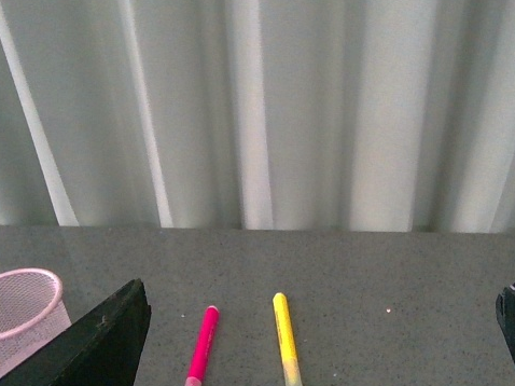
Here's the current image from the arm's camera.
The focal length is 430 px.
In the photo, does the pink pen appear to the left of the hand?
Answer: yes
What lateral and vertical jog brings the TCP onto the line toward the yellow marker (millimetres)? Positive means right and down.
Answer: -4, 283
